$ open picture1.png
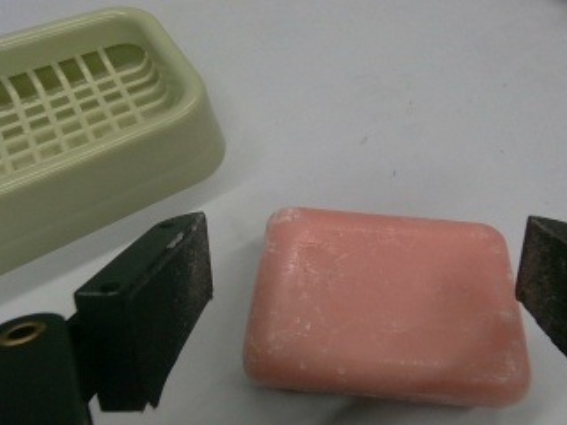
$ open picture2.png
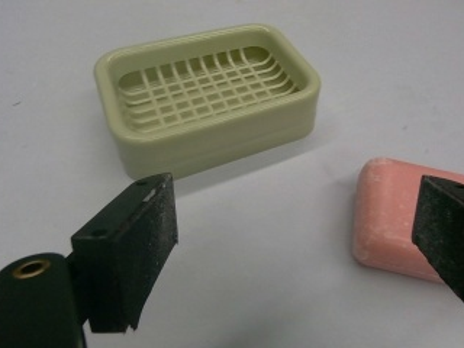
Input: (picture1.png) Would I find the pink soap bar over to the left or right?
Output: right
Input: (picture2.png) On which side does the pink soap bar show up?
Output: right
